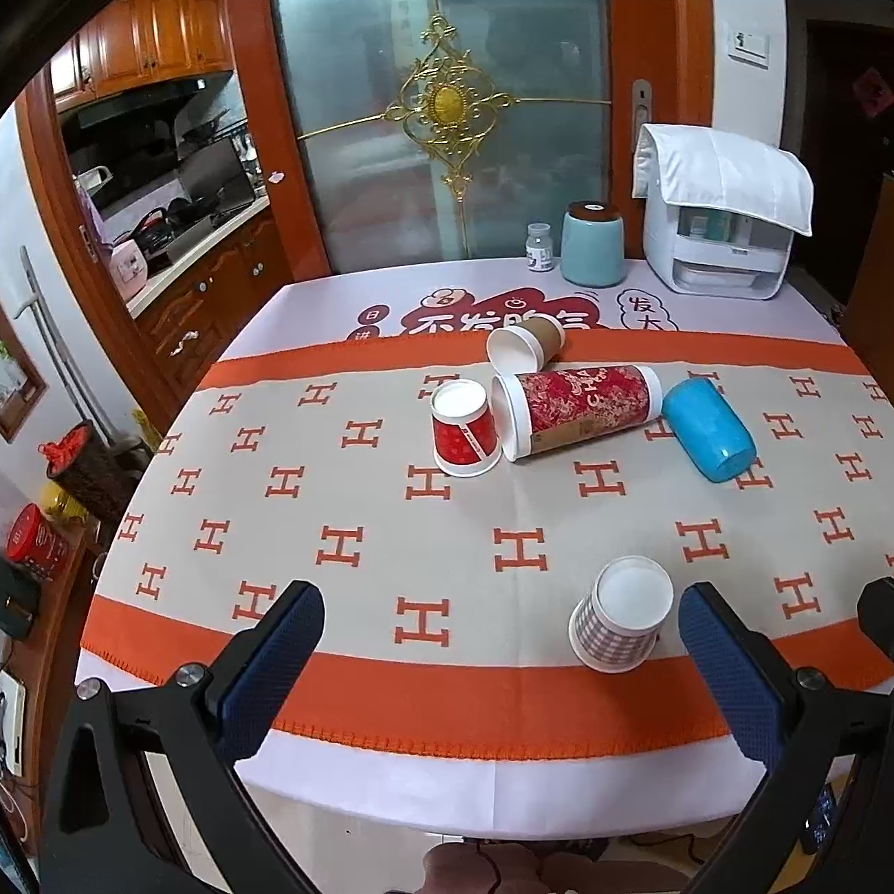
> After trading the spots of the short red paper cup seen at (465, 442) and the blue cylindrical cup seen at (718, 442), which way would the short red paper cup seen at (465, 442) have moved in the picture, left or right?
right
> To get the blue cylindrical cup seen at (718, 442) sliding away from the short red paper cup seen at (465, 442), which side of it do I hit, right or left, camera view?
left
